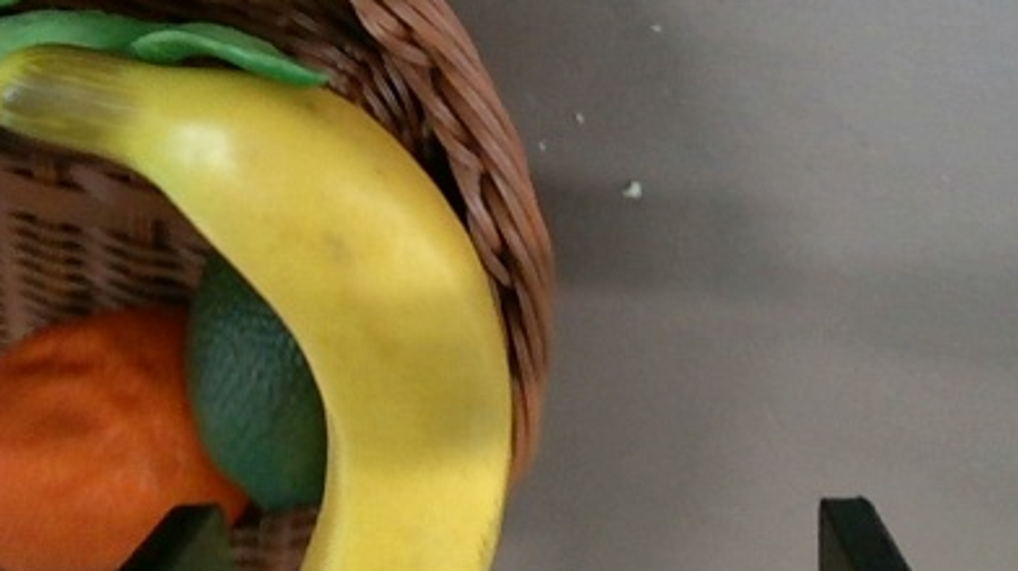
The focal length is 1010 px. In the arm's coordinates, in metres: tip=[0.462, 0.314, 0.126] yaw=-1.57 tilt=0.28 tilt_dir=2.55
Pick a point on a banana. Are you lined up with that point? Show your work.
Banana: pixel (367, 359)
Where the gripper would land: (618, 216)
Error right in the picture ≈ -0.035 m
Error up in the picture ≈ 0.011 m, after correcting for the viewing angle (in raw pixels, the point is below the landing spot)
Picture right, in the arm's axes = (cos(yaw), sin(yaw)) = (cos(-1.57), sin(-1.57)) = (0.001, -1.000)
Picture up, in the arm's axes = (-sin(yaw), cos(yaw)) = (1.000, 0.001)
Move = error right × picture right + error up × picture up = -0.035 × (0.001, -1.000) + 0.011 × (1.000, 0.001) = (0.011, 0.035) m
Target = tip + move = (0.462, 0.314) + (0.011, 0.035) = (0.473, 0.349) m
Length of the move = √(0.011² + 0.035²) = 0.037 m
Lined up (within 0.02 m)? 0.037 ≥ 0.02, so no
